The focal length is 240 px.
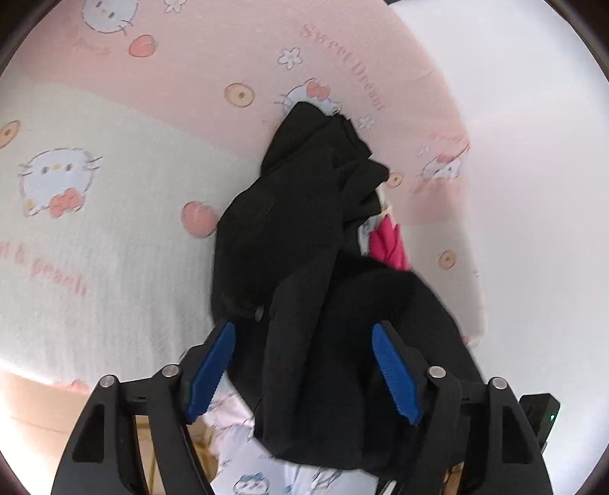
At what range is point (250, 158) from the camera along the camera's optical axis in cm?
40.7

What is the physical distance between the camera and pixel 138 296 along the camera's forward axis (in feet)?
0.723

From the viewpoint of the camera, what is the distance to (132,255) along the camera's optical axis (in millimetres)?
230

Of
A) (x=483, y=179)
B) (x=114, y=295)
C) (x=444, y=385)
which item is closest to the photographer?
(x=444, y=385)

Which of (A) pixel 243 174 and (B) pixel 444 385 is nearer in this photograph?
(B) pixel 444 385

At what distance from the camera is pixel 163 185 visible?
0.282 meters

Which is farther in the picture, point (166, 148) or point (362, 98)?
point (362, 98)

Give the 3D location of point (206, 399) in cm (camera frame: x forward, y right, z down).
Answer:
(6.7, -3.5, 5.4)

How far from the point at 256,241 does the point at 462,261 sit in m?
0.617

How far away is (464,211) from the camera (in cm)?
63.4

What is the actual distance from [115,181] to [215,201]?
0.158 m

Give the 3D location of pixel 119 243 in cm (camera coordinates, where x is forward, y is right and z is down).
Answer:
(22.3, -22.4, -0.8)

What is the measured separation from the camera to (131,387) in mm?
55

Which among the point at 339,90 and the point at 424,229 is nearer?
the point at 339,90

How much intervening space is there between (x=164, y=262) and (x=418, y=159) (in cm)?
75.7

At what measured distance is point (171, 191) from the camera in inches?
11.35

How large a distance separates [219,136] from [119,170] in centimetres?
19.0

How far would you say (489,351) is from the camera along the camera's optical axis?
51.7 centimetres

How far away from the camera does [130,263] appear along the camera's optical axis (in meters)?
0.225

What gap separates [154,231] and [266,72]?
41.1 centimetres

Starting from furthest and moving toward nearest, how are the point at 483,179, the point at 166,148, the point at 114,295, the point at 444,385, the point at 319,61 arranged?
the point at 483,179 → the point at 319,61 → the point at 166,148 → the point at 114,295 → the point at 444,385

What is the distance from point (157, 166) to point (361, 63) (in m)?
0.502

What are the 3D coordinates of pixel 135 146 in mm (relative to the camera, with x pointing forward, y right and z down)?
(268, -256, -157)
